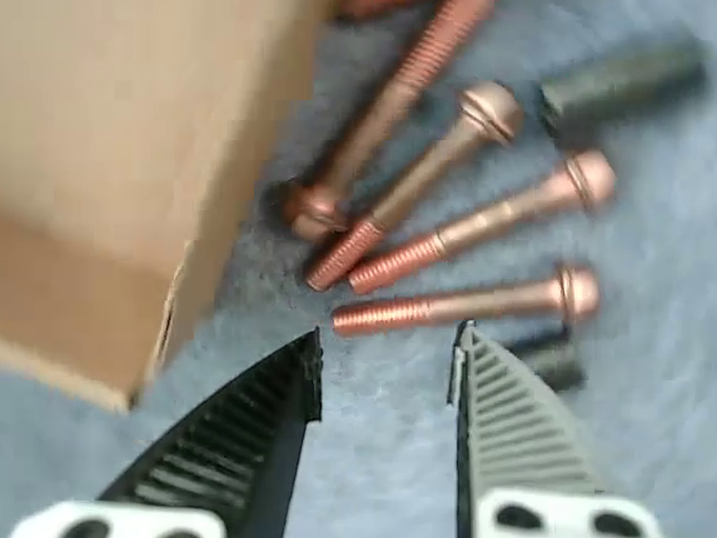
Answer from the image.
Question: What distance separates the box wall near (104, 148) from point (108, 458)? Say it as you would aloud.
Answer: one hundred seventeen millimetres

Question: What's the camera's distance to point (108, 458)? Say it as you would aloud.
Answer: two hundred nine millimetres

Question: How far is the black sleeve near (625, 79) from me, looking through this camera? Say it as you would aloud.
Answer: one hundred twenty-seven millimetres

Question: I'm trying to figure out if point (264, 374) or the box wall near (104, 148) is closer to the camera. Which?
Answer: point (264, 374)

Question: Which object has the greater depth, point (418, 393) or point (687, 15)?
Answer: point (418, 393)

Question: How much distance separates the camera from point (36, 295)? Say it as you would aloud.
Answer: one hundred forty-two millimetres

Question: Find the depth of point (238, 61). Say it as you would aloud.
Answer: one hundred forty-seven millimetres

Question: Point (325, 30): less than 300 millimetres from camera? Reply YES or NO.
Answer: YES

